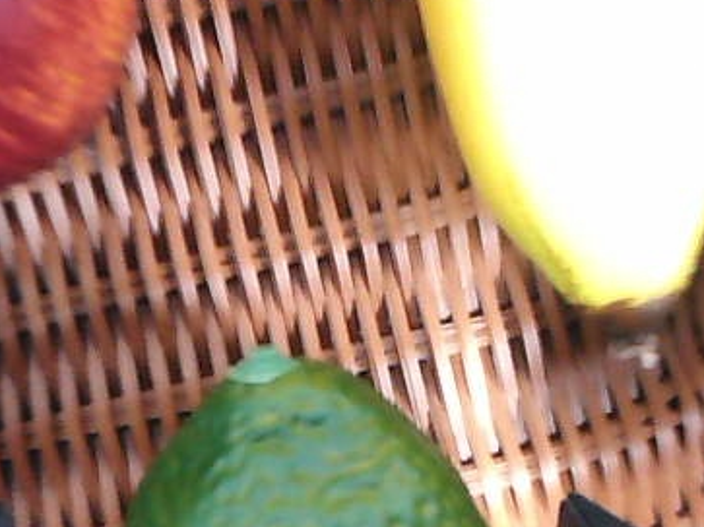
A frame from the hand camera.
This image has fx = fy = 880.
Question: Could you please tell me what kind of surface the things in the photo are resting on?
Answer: They are resting on a brown woven wicker surface.

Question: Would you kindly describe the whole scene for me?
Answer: This is a close view of a brown wicker surface with three fruit-like items around the edges of the frame. A red rounded one is at the top left, a bright yellow one with a dark tip is on the right, and a bumpy green one is at the bottom. The yellow one is so brightly lit that much of it looks white.

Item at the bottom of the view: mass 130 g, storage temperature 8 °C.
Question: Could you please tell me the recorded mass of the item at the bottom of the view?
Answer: Its recorded mass is 130 g.

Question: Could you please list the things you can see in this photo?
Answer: I can see a red fruit, a yellow fruit that looks like a banana, a green fruit that looks like an avocado, woven wicker, and small dark parts at the bottom edge.

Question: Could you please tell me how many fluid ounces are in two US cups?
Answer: There are 16 US fluid ounces in two US cups.

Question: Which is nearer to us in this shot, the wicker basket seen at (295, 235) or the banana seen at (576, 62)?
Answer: The banana

